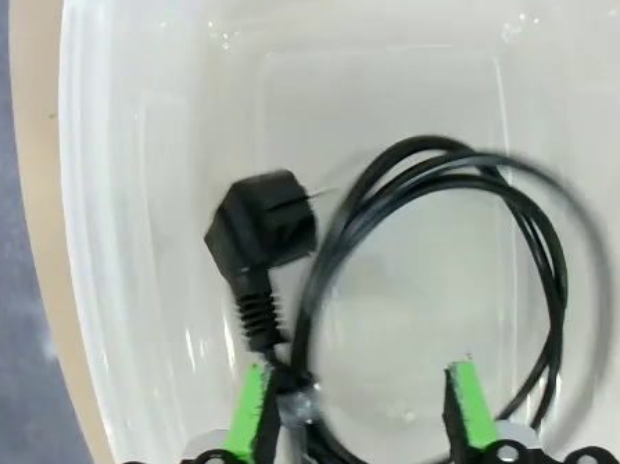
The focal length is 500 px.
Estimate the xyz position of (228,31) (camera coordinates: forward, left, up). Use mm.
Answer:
(200, 36, 85)

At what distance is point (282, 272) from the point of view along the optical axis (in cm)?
21.3

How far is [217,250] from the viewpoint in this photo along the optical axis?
0.596 feet

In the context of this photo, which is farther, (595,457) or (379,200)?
(379,200)

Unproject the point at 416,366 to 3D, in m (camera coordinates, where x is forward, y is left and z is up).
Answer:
(0.236, -0.052, -0.066)

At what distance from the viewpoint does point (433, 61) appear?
0.219m

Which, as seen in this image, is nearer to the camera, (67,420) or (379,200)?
(379,200)

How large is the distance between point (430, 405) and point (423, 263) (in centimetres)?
7.4

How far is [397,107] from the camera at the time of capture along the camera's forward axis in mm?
220

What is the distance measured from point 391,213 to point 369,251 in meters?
0.025

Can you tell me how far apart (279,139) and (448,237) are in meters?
0.090

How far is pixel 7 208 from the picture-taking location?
1.045 meters

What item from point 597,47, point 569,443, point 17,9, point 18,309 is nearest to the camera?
point 597,47

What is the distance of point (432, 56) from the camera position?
21.8 centimetres

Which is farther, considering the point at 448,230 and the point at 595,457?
the point at 448,230

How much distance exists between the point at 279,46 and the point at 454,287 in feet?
0.451

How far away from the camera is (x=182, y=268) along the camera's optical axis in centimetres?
19.8

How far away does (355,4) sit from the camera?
0.206m

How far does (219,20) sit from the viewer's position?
19.6 centimetres

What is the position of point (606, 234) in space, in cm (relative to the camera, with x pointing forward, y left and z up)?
(20.9, -13.9, 0.0)

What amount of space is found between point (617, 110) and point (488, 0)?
0.260 ft

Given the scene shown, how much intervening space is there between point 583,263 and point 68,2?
242 mm

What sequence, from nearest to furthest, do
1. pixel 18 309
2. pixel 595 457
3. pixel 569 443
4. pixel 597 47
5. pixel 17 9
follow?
pixel 595 457, pixel 597 47, pixel 17 9, pixel 569 443, pixel 18 309
